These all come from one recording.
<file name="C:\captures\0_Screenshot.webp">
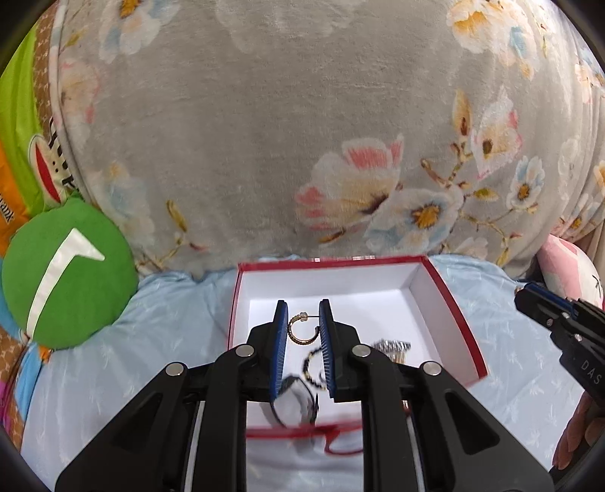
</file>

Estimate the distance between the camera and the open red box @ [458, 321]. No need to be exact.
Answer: 11 inches.
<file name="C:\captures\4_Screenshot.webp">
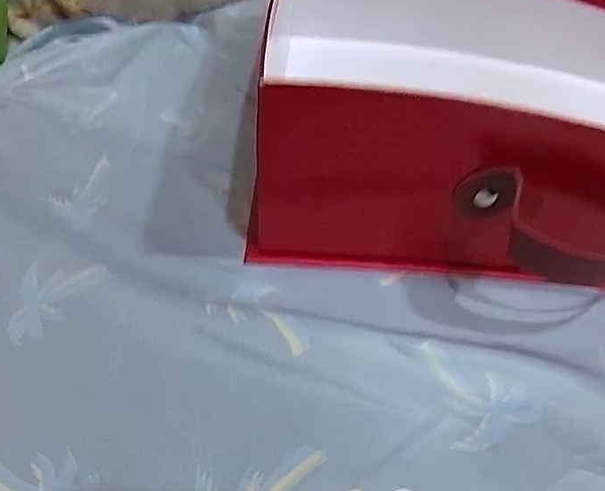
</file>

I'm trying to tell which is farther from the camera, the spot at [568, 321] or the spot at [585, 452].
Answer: The spot at [568, 321].
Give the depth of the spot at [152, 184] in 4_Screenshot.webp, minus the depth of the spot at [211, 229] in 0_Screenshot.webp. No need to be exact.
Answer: -4 inches.
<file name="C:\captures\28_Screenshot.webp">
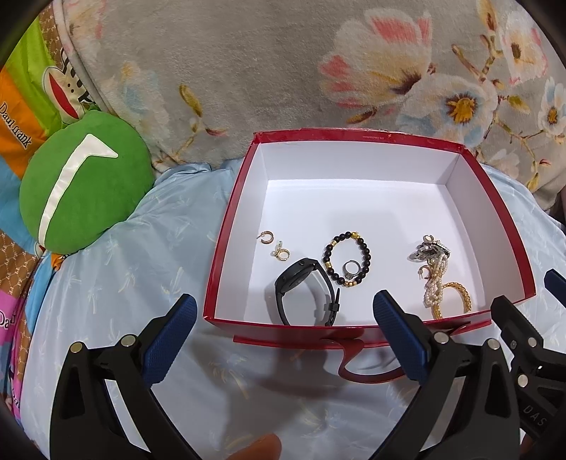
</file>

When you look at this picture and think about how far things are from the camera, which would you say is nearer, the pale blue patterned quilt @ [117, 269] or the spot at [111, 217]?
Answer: The pale blue patterned quilt @ [117, 269].
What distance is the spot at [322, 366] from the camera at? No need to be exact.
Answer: 7 inches.
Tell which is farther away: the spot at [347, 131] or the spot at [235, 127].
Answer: The spot at [235, 127].
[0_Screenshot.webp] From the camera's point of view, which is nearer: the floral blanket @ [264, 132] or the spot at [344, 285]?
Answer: The floral blanket @ [264, 132].
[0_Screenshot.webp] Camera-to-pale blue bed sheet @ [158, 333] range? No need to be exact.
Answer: 13 inches.
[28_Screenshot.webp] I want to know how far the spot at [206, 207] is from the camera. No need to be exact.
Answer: 13 inches.
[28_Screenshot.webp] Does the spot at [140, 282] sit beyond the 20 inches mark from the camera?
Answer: No.
